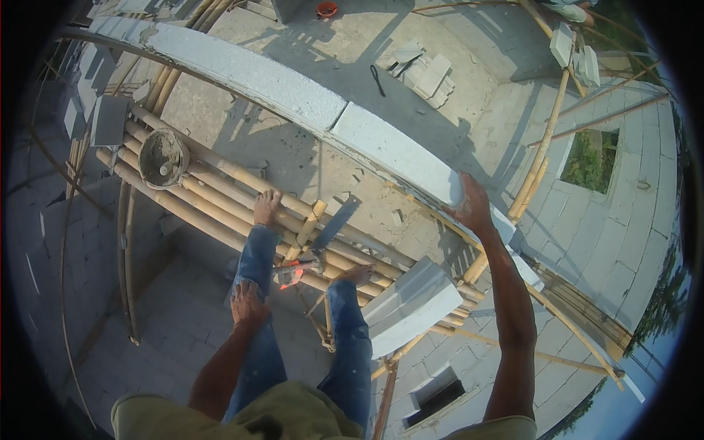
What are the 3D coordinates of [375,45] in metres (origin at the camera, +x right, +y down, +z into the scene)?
(0.284, -2.221, 2.267)

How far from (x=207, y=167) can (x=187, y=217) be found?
250mm

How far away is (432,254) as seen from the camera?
226.8cm

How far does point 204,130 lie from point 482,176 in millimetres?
3278

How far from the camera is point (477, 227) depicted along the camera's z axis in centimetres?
43.9

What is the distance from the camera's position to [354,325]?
2.414 feet

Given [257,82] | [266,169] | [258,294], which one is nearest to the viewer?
[257,82]

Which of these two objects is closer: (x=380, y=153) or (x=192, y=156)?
(x=380, y=153)

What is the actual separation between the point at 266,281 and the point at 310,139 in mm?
2112

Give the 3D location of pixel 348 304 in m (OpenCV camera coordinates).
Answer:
(-0.019, 0.339, 0.855)

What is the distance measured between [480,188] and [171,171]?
1.04 metres

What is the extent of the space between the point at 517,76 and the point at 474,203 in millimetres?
3366

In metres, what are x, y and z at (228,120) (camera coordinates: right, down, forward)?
(-1.435, -1.138, 2.146)

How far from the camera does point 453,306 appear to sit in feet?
3.32

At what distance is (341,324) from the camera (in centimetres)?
75.2

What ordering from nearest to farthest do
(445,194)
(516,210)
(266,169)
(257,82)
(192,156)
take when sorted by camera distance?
(257,82)
(445,194)
(192,156)
(516,210)
(266,169)

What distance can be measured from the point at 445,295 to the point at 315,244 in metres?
0.65

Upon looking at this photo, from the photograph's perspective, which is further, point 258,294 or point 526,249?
point 526,249

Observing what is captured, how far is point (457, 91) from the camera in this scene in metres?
2.56

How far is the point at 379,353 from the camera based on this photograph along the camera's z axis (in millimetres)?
1043

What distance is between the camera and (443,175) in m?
0.47

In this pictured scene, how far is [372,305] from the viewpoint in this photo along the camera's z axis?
113.3cm

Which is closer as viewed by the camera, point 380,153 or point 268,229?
point 380,153
